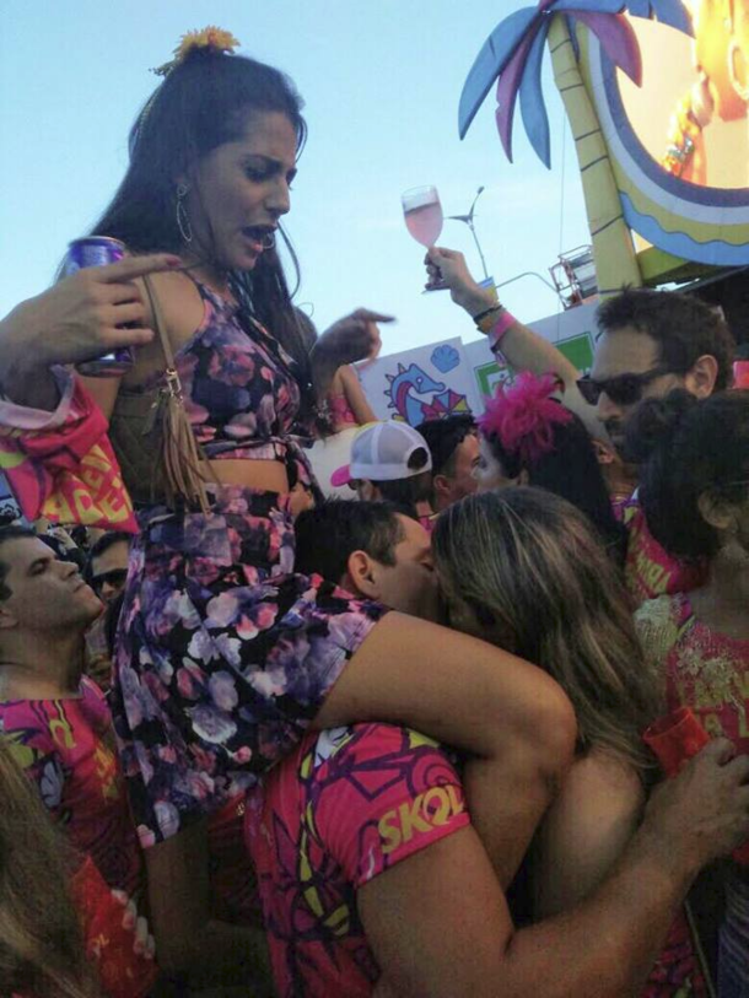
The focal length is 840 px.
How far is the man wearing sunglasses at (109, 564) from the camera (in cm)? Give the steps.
Edges: (120, 531), (106, 606)
Real size: about 38.8 cm
Size in pixels = sqrt((120 - 106)^2 + (606 - 531)^2) = 76 px
Distance from the camera = focal length * real size / size in pixels = 840 * 38.8 / 76 = 428.8 cm
